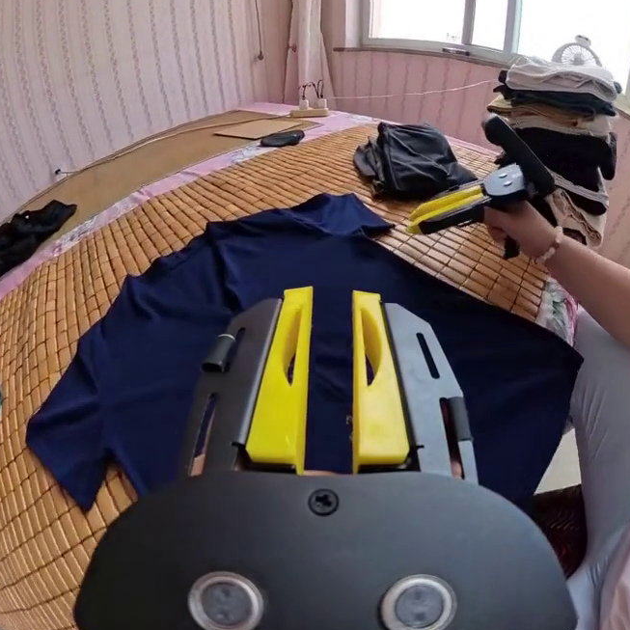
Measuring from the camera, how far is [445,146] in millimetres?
566

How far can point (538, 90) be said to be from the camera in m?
0.294

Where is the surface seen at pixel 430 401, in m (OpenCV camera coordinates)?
(0.033, 0.026, 0.073)

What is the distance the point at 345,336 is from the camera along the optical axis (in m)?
0.330

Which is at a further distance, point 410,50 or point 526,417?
point 410,50

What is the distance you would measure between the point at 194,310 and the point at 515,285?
50.6 centimetres

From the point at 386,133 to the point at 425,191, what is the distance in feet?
0.738

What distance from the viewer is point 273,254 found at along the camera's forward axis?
44.5 centimetres

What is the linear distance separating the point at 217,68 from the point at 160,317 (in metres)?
1.896

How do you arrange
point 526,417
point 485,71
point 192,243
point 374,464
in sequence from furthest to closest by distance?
point 485,71 → point 192,243 → point 526,417 → point 374,464

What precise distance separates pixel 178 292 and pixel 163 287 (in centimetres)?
3.7

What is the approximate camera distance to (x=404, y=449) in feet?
0.209

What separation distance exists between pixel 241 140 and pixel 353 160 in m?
0.540

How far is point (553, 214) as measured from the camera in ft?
1.319

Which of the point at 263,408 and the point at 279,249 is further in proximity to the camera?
the point at 279,249

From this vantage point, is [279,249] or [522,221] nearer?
[522,221]

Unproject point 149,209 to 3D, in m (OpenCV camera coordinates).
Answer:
(-0.439, -0.262, 0.602)

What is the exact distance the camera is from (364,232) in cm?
46.6

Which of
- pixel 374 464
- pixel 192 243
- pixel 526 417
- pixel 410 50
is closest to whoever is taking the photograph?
pixel 374 464

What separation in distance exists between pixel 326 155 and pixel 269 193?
0.934ft

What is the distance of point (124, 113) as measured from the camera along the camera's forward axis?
1.090 meters

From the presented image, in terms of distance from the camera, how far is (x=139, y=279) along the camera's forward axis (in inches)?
16.29

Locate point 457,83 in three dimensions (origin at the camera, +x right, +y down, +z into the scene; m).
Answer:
(0.801, -1.303, 1.042)
